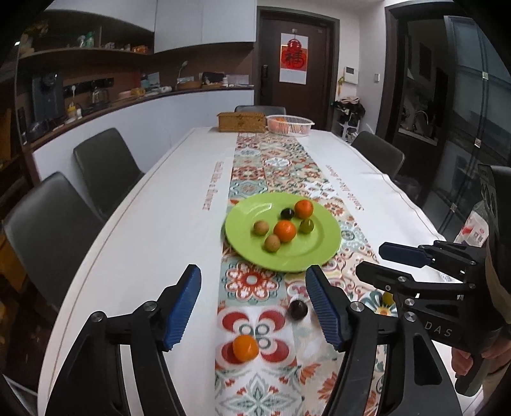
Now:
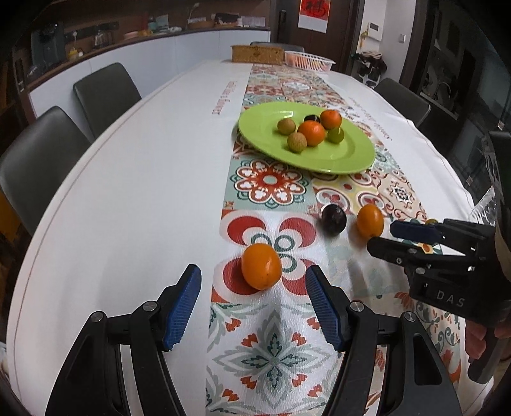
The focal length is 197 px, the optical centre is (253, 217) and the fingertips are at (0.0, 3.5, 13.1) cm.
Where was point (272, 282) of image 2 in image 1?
[254, 356]
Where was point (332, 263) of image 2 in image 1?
[297, 340]
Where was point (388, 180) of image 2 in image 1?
[353, 259]
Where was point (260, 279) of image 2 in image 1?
[246, 355]
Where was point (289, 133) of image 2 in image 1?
[265, 235]
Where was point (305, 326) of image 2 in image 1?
[277, 382]
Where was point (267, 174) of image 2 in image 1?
[249, 275]
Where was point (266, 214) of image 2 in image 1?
[249, 309]
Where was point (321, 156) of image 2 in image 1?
[293, 251]
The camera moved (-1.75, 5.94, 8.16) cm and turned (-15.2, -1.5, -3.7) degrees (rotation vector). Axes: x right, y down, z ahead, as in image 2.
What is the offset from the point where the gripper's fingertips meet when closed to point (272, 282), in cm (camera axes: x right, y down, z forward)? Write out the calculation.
Match in image 1: (254, 356)
Lens distortion: too large to triangulate
Depth by eye ≈ 13.8 cm
Right of the camera ≈ 1.4 cm
Down from the camera ≈ 4.7 cm
Offset = (right, down, depth) - fingertips = (1.4, 4.7, 13.8) - (0.0, 3.5, 13.1) = (1.4, 1.2, 0.7) cm
Between the fingers? maybe
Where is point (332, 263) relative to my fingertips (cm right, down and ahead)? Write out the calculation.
Match in image 1: (297, 340)
Lens distortion: significant, but it mostly cancels in the depth
Without the rotation = (297, 340) rotated by (15.2, 1.5, 3.7) degrees = (291, 279)
Parallax in x = 291 - 332 = -41 px
Pixels from centre = 291 - 253 = 38 px
Depth = (focal length · move right - pixels from centre · move ahead) / parallax = (197 · (-1.75) - 38 · 8.16) / (-41) = (-344.75 - 310.08) / (-41) = -654.83 / (-41) = 16.0 cm
Right of the camera ≈ 7.0 cm
Down from the camera ≈ 4.1 cm
Offset = (right, down, depth) - fingertips = (7.0, 4.1, 16.0) - (0.0, 3.5, 13.1) = (7.0, 0.6, 2.9) cm
Between the fingers? no
